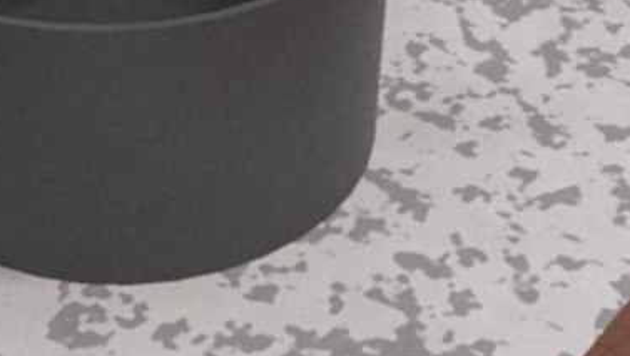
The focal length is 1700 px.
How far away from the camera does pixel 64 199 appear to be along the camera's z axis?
49.6cm

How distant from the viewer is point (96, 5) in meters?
0.630

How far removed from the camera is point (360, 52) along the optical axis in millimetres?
516

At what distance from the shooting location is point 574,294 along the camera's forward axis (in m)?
0.517

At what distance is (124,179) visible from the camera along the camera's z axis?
490 millimetres

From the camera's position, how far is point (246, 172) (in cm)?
50.2

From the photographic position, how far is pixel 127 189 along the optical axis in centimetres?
49.2
